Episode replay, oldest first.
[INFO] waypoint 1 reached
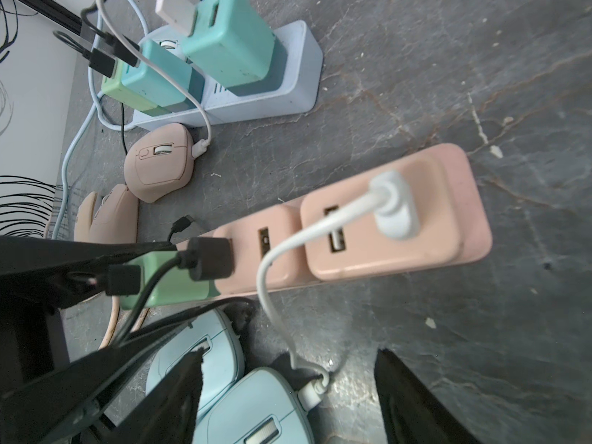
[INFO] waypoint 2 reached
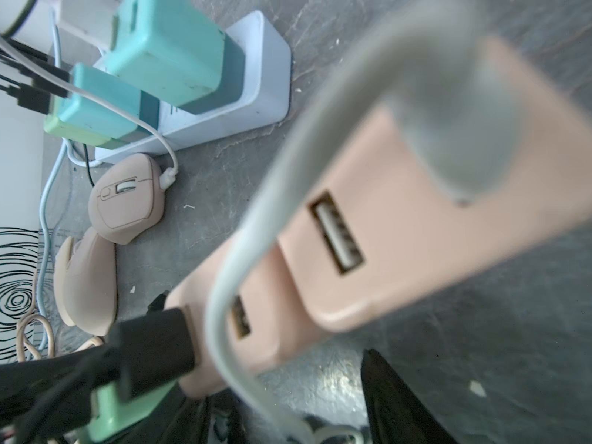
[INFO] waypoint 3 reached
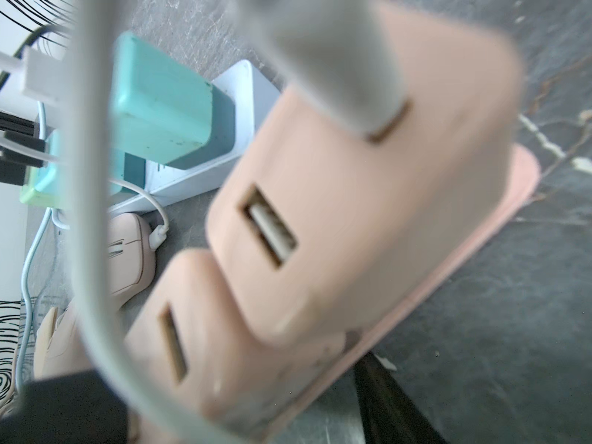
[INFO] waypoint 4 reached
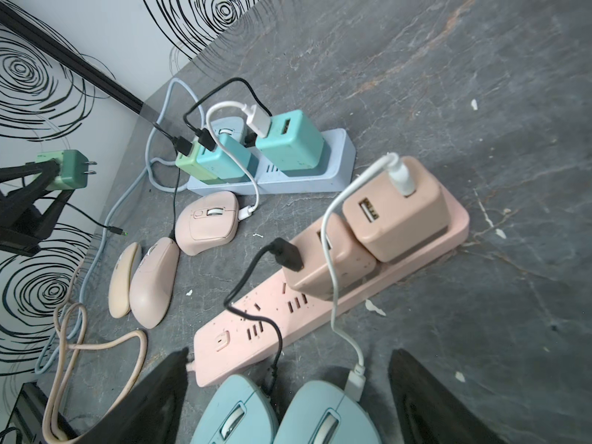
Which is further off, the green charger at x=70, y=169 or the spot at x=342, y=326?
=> The green charger at x=70, y=169
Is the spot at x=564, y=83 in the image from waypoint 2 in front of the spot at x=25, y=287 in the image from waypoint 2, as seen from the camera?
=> Yes
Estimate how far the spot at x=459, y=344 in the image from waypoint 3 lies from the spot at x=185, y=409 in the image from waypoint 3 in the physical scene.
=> 82 mm
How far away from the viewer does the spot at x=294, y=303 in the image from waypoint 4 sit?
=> 177 mm
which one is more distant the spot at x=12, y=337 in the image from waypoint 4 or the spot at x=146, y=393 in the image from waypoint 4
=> The spot at x=12, y=337 in the image from waypoint 4
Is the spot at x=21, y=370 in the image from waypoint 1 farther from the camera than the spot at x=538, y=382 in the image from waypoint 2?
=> Yes
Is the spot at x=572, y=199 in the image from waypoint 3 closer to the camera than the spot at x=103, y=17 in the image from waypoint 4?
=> Yes
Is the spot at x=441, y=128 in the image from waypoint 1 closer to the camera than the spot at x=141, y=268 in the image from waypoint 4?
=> Yes
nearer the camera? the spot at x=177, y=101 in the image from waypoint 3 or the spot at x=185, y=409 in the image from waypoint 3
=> The spot at x=185, y=409 in the image from waypoint 3
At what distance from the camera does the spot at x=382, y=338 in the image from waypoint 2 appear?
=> 105 mm
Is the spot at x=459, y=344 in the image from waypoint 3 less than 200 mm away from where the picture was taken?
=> Yes
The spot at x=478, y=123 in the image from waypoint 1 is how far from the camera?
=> 117 mm
